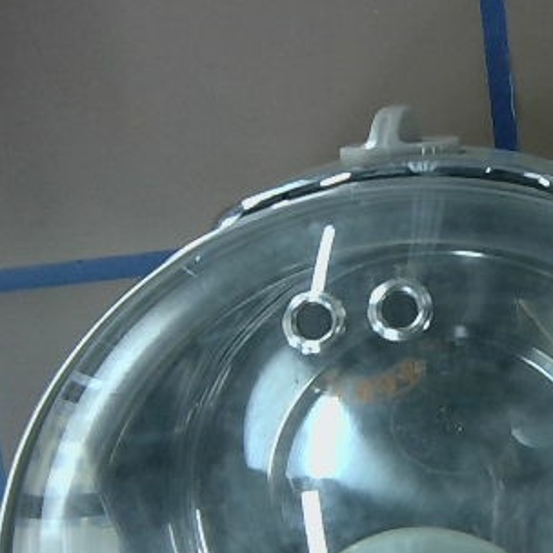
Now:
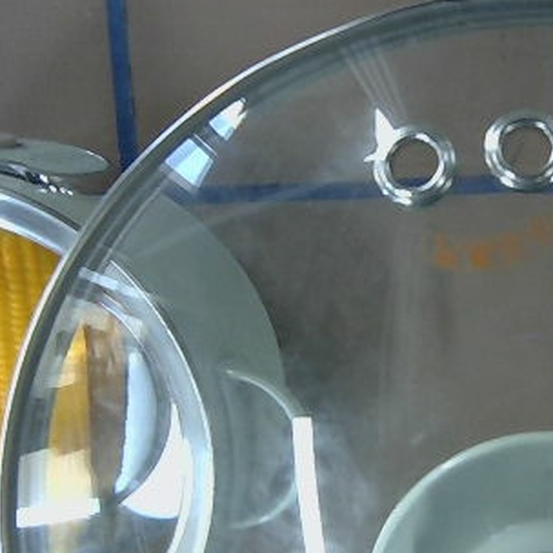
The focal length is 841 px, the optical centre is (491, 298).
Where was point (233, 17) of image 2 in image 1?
out of view
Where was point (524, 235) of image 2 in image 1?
out of view
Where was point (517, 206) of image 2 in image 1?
out of view
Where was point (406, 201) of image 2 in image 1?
out of view
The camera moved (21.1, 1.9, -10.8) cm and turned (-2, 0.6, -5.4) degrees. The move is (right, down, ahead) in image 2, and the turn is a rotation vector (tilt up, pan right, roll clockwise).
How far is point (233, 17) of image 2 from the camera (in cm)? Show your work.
Same point in image 1: out of view, so can't triangulate
Depth by eye: about 44.7 cm
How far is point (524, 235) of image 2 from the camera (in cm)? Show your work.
Same point in image 1: out of view, so can't triangulate
Depth by eye: about 43.0 cm
